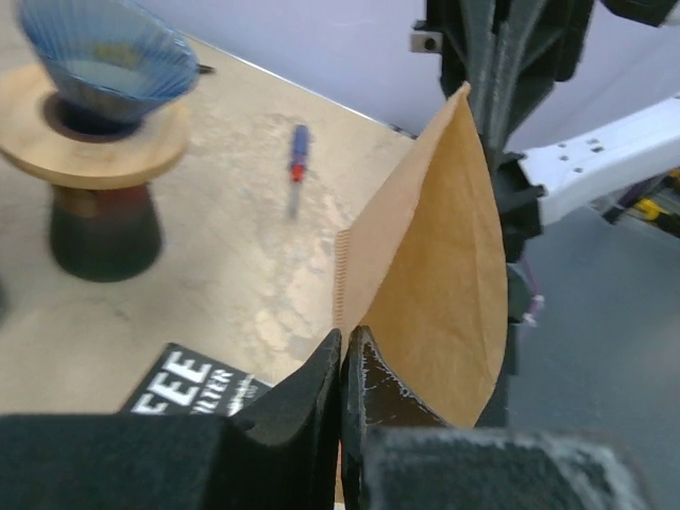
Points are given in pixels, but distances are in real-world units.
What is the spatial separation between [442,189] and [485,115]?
3.3cm

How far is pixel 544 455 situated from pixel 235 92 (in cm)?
65.4

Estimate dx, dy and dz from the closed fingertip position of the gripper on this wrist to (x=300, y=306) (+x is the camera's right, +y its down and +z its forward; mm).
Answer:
(-41, 24, 297)

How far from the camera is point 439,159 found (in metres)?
0.137

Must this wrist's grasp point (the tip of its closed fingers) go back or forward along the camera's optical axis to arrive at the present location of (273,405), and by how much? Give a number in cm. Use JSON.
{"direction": "back", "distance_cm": 6.3}

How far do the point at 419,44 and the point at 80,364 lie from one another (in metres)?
0.327

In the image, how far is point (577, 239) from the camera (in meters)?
0.648

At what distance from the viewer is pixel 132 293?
1.319 ft

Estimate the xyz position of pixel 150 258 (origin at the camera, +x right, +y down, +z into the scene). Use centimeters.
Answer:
(-16.6, 0.3, 41.6)

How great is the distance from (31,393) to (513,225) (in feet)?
1.341

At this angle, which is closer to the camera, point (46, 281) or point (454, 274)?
point (454, 274)

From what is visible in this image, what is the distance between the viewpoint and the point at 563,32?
6.89 inches

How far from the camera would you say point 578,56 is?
189mm

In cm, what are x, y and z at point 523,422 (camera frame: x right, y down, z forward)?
(17.9, 16.4, 43.0)

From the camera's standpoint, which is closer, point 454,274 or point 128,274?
point 454,274

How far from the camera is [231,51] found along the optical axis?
2.399 feet

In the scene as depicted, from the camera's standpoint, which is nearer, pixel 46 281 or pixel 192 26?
pixel 46 281

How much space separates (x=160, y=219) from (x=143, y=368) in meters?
0.156

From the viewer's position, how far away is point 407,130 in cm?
74.1

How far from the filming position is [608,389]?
0.488m

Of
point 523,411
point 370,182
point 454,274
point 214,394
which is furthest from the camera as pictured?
point 370,182

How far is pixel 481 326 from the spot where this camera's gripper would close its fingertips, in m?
0.047

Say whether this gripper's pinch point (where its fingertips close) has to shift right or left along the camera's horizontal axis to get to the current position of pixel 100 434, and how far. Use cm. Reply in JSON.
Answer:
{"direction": "left", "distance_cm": 2.1}

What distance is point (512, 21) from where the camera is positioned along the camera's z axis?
145 mm

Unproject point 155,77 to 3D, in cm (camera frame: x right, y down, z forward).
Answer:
(-12.0, -11.7, 30.9)

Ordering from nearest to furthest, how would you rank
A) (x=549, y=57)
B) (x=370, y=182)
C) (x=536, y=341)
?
(x=549, y=57)
(x=536, y=341)
(x=370, y=182)

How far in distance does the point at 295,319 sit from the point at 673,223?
2.288ft
